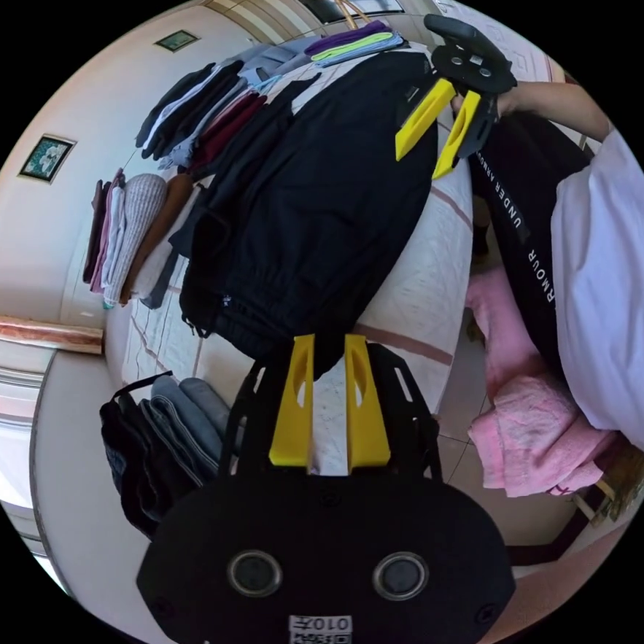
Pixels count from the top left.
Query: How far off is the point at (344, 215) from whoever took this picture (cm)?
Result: 24.4 cm
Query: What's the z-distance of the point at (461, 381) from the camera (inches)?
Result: 29.1 in
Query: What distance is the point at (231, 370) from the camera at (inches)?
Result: 12.6 in
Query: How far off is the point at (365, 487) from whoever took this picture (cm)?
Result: 4.5 cm
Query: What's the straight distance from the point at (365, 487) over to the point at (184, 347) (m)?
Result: 0.510 m
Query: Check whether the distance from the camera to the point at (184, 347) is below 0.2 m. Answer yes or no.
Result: no
